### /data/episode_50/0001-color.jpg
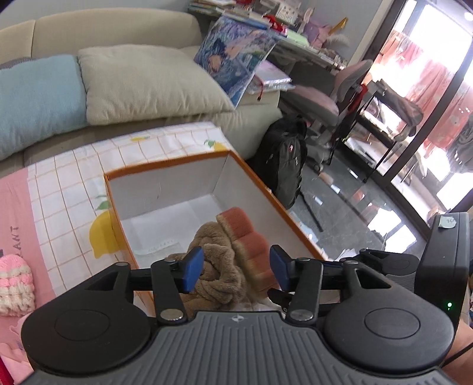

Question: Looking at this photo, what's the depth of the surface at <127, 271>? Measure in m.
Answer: 0.083

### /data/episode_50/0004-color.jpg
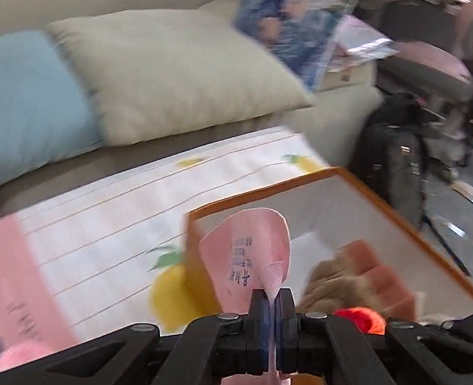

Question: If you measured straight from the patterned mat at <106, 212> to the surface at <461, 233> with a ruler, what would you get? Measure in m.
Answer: 1.248

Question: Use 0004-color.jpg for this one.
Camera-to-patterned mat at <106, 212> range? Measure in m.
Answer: 0.519

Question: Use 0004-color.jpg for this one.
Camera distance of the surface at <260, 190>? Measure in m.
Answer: 0.424

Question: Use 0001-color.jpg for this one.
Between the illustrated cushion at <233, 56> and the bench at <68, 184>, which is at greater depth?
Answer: illustrated cushion

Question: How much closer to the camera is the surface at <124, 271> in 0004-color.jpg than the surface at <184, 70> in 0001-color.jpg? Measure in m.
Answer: 0.134

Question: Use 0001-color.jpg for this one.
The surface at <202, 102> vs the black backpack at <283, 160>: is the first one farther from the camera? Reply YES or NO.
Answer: NO

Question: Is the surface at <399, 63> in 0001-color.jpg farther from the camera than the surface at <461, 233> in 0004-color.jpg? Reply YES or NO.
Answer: YES

